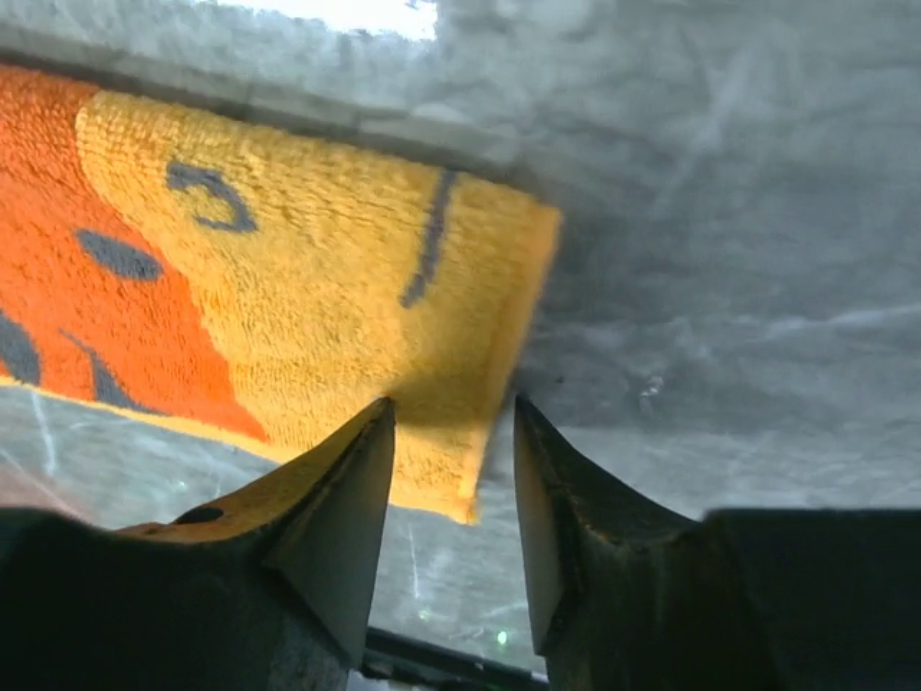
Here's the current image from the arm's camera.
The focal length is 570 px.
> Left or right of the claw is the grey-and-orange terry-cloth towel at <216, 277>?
Left
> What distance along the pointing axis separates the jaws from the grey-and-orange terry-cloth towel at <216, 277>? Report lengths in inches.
0.4 inches
